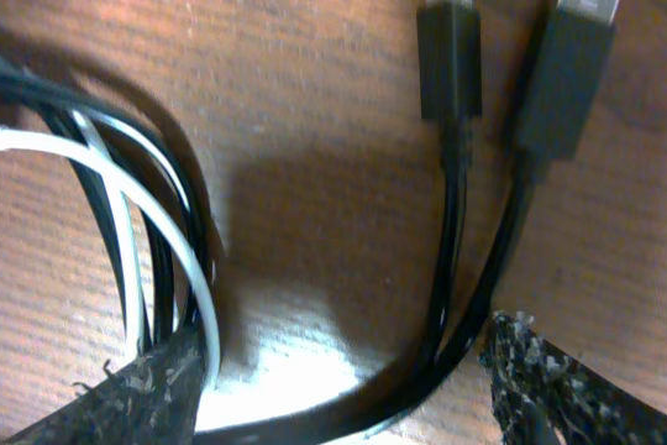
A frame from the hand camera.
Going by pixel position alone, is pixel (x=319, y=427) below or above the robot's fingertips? below
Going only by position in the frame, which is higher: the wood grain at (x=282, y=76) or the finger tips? the wood grain at (x=282, y=76)
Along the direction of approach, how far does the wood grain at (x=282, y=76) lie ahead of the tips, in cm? 2.3
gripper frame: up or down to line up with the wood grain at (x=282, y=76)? up
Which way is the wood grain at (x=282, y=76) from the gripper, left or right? left
